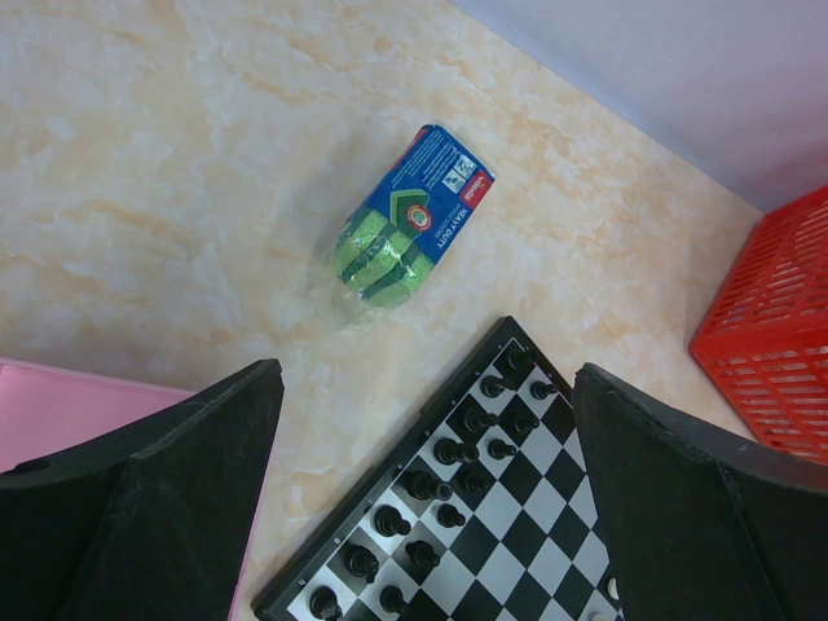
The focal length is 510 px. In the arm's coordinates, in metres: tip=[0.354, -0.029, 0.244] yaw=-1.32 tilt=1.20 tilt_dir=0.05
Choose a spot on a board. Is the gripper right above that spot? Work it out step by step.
Board: at (527, 559)
Spot straight below the gripper: (278, 422)
Offset right in the image ≈ 0.192 m
Offset up in the image ≈ -0.099 m
Image right, in the arm's axes = (cos(yaw), sin(yaw)) = (cos(-1.32), sin(-1.32)) = (0.248, -0.969)
Image up, in the arm's axes = (-sin(yaw), cos(yaw)) = (0.969, 0.248)
Move = offset right × image right + offset up × image up = 0.192 × (0.248, -0.969) + (-0.099) × (0.969, 0.248) = (-0.048, -0.211) m
Target = tip + move = (0.354, -0.029) + (-0.048, -0.211) = (0.306, -0.240) m
Length of the move = √((-0.048)² + (-0.211)²) = 0.216 m
Lined up (within 0.02 m)? 0.216 ≥ 0.02, so no
